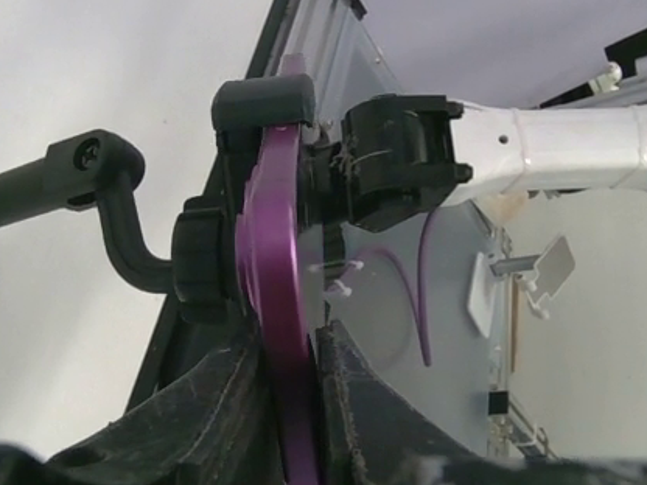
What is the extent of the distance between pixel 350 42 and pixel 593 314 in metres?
2.279

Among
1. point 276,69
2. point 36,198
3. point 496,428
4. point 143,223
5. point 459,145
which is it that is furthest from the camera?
point 496,428

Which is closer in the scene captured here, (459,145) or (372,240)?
(459,145)

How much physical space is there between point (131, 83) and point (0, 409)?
220mm

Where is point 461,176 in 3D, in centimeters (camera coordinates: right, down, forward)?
(9.1, -4.4, 45.0)

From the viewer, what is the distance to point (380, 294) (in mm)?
671

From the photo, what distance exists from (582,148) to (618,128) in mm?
33

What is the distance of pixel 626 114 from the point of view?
48.3cm

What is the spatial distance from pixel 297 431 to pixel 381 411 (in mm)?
36

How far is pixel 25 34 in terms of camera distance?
0.373 meters

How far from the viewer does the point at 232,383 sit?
0.103 meters

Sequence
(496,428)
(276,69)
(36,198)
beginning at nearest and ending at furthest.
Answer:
(36,198) → (276,69) → (496,428)

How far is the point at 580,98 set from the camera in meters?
0.809

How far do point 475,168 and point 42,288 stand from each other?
27.9cm

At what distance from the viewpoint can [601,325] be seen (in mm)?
2649

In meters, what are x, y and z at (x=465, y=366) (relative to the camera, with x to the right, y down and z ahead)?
(0.176, 0.153, 0.832)

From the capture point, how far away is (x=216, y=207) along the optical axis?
20.6cm

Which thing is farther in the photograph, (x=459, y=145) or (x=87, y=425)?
(x=459, y=145)

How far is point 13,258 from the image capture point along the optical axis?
340mm

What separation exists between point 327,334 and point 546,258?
79.2cm

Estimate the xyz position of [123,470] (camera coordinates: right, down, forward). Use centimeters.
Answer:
(-2.0, 2.3, 6.7)

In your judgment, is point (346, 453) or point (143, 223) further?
point (143, 223)

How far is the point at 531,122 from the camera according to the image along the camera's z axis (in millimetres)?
469
